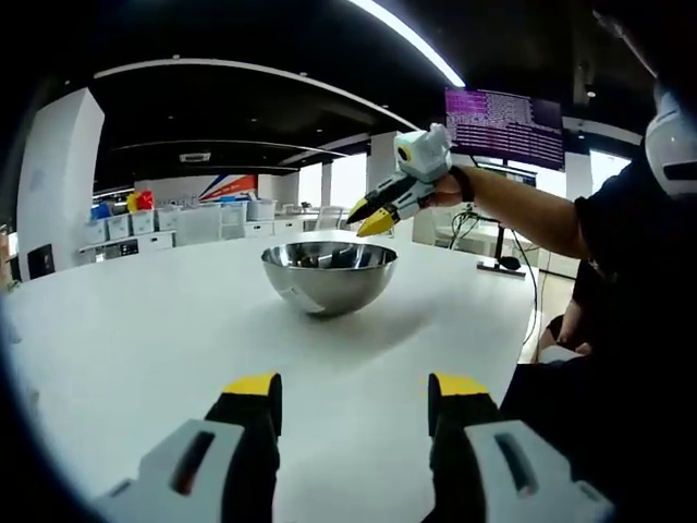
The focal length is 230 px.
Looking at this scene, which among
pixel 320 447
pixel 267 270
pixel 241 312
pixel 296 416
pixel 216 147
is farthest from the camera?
pixel 216 147

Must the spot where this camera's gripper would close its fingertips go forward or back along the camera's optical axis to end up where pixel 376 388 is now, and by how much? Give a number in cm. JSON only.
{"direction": "forward", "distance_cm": 6.8}

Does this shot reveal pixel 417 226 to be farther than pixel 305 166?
No

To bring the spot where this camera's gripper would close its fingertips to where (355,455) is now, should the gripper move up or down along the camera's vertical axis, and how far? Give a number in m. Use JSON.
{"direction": "down", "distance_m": 0.082}

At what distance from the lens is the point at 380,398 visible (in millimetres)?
180

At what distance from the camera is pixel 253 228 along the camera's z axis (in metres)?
2.324

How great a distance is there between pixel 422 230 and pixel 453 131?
4.362 m

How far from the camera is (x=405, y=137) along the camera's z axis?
291 mm

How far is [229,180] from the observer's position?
6100mm

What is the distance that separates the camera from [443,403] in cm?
7.2

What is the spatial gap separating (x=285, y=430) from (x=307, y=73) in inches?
130.40

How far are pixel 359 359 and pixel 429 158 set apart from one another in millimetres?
276

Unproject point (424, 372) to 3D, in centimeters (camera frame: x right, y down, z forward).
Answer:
(7.0, 11.0, 21.4)

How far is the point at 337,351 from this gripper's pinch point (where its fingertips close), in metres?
0.136

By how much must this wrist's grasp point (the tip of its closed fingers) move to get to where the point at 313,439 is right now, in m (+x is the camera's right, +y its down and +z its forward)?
(-0.030, 0.077, 0.007)

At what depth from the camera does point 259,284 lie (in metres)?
0.449

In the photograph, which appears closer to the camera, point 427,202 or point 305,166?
point 427,202

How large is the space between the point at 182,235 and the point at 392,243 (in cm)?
124.7

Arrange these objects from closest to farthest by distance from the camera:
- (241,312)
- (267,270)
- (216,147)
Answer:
(267,270) → (241,312) → (216,147)

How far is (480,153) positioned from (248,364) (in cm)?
110.7

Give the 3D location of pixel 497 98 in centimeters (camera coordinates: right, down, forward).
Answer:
(64.9, -77.3, 70.0)

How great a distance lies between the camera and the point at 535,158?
71.8cm

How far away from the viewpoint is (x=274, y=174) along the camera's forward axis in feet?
20.444

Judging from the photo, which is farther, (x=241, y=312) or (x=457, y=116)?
(x=457, y=116)

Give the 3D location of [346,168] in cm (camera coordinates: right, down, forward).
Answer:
(-25.7, -247.7, 548.8)

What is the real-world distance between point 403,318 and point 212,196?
7.721 metres

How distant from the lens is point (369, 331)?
295 mm
